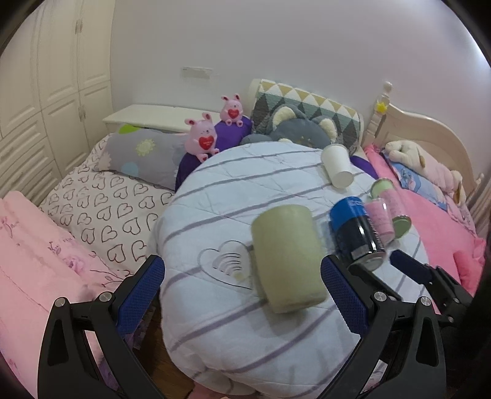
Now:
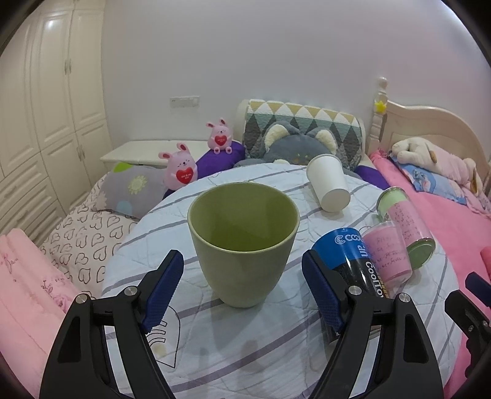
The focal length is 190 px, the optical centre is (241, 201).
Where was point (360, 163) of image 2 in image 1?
[354, 153]
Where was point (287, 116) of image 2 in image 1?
[295, 100]
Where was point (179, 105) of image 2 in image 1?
[190, 75]
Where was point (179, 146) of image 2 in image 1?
[205, 115]
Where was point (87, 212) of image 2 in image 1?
[88, 172]
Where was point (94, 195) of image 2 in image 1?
[95, 155]
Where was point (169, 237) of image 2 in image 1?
[227, 191]
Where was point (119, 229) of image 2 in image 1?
[124, 189]
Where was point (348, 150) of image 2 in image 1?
[346, 140]
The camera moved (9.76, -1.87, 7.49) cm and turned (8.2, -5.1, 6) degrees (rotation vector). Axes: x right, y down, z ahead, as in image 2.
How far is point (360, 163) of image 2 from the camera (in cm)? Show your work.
In image 1: (354, 153)
Lens distortion: too large to triangulate
Depth ≈ 86.6 cm
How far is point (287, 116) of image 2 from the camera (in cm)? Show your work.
In image 1: (295, 100)
Lens distortion: too large to triangulate
Depth ≈ 92.8 cm
